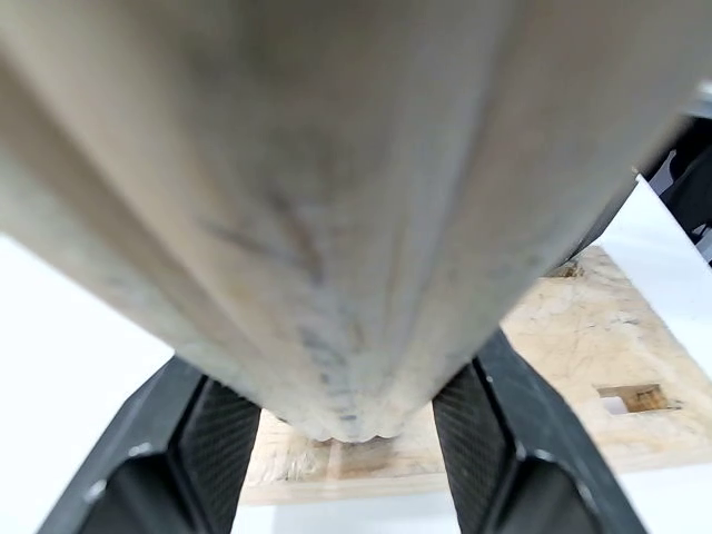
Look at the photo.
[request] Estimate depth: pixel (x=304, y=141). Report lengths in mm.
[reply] About 35 millimetres
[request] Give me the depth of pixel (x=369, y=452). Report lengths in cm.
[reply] About 12.5 centimetres
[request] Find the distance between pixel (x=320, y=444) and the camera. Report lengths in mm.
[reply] About 124 millimetres
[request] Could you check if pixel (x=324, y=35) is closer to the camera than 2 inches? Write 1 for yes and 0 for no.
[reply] 1
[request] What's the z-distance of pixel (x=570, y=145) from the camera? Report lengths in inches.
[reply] About 1.4 inches
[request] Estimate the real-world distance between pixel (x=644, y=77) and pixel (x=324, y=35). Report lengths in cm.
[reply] About 3.2 centimetres
